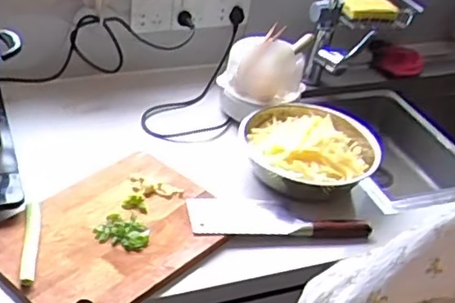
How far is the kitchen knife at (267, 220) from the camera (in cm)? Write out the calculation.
Opposite edges: (188, 217), (366, 221)
Physical size across the line of sight ≈ 28.0 cm
Size in pixels = √((366 − 188)² + (221 − 217)²) = 178 px
Focal length ≈ 610 px
Depth = focal length × physical size / size in pixels = 610 × 28.0 / 178 = 96.0 cm
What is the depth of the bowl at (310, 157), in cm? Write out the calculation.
Opposite edges: (246, 151), (382, 151)
Physical size across the line of sight ≈ 23.3 cm
Size in pixels = 382 − 246 = 136 px
Depth = focal length × physical size / size in pixels = 610 × 23.3 / 136 = 104.5 cm
